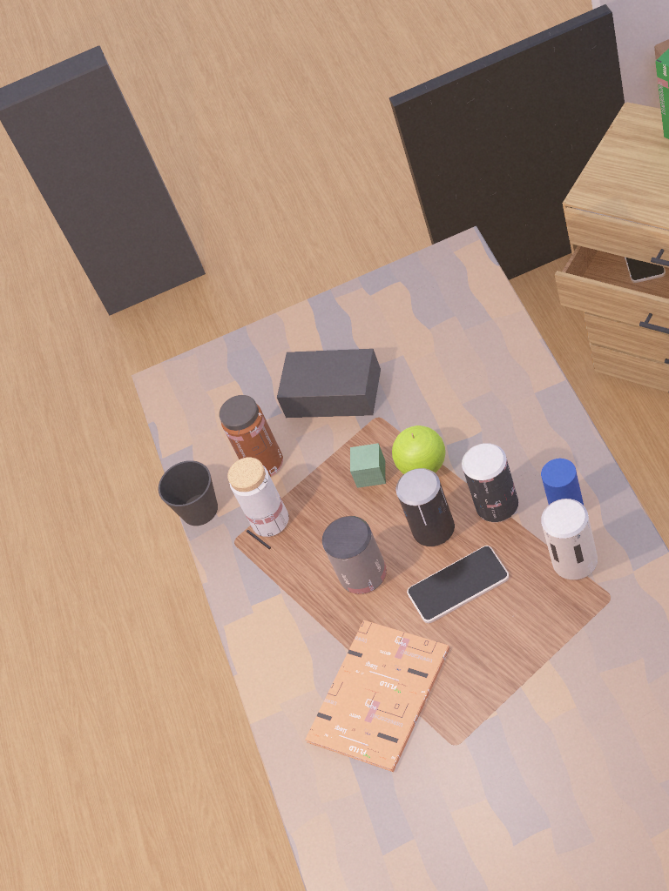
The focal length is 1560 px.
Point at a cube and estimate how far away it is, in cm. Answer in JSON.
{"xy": [368, 465], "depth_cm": 242.5}
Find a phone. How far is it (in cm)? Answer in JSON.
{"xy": [457, 584], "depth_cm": 230.4}
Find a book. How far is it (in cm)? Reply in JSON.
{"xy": [378, 695], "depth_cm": 222.7}
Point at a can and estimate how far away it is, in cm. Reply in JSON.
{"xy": [570, 539], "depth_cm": 217.7}
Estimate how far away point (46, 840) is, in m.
3.294
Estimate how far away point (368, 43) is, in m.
4.564
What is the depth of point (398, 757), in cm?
216.6
